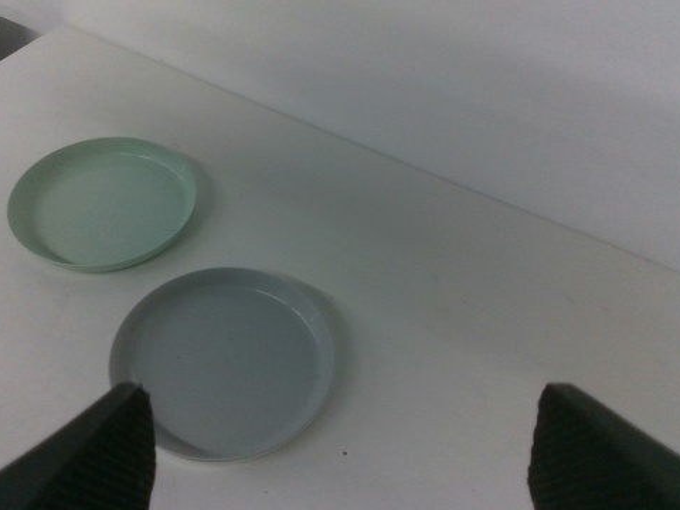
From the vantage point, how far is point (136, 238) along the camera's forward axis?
627 millimetres

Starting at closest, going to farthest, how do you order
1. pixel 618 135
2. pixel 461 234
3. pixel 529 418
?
1. pixel 529 418
2. pixel 618 135
3. pixel 461 234

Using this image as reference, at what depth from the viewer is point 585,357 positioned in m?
0.594

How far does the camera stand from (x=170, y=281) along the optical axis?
58.4cm

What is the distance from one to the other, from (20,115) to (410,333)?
53.3 centimetres

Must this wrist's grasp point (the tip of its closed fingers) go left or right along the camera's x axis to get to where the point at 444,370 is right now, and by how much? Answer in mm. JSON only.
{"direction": "right", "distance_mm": 91}

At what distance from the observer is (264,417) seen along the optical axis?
526 mm

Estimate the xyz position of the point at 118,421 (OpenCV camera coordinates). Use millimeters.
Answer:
(-34, 25, 97)

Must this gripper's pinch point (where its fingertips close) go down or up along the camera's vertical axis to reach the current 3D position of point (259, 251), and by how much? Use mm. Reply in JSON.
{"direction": "up", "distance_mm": 35}

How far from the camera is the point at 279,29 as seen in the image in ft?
2.345

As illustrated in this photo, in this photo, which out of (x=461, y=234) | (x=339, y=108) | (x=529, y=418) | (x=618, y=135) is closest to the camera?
(x=529, y=418)

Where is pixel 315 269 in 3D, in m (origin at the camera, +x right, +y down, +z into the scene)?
(-0.025, 0.015, 0.639)

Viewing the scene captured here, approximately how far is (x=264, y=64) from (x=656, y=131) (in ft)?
1.398

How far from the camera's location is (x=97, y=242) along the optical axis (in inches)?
24.42

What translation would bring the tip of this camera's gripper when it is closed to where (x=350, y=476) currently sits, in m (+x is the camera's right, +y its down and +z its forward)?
(0.007, 0.144, 0.390)

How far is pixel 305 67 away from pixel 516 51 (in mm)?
243

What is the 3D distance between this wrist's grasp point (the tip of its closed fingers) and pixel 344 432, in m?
0.429

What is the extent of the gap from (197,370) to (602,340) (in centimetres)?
37.1

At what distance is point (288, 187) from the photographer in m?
0.710

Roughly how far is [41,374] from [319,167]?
36.3cm

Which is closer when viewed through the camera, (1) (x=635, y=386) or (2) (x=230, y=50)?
(1) (x=635, y=386)

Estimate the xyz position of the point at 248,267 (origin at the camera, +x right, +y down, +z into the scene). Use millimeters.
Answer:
(-91, 12, 633)

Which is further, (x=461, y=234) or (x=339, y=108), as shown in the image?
(x=339, y=108)

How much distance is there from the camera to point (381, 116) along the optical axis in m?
0.728

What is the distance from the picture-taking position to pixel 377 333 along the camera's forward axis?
23.46 inches

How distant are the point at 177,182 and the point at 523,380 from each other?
39.9 cm

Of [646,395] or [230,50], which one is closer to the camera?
[646,395]
